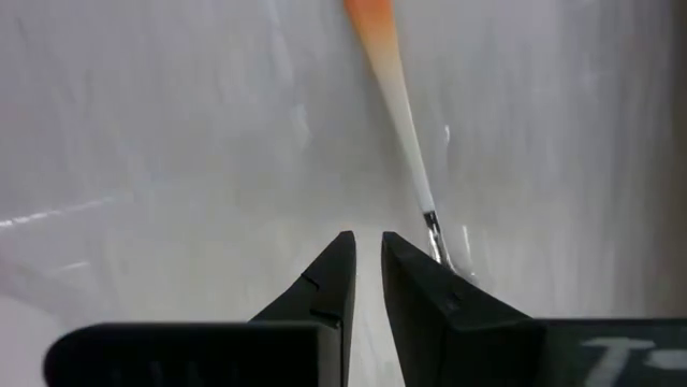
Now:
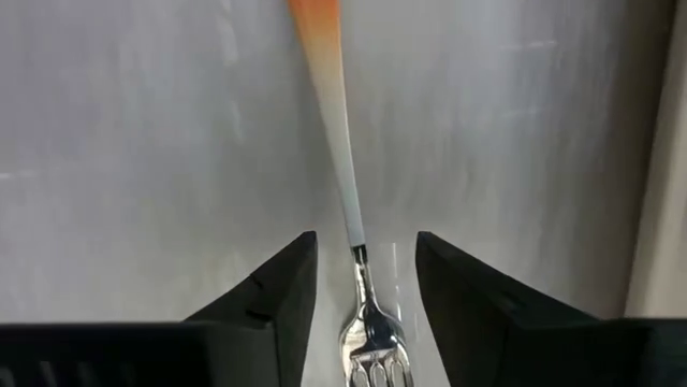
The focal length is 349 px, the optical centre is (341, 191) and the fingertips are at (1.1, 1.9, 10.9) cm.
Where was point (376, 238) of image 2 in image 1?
[446, 205]
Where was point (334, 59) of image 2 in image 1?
[395, 63]
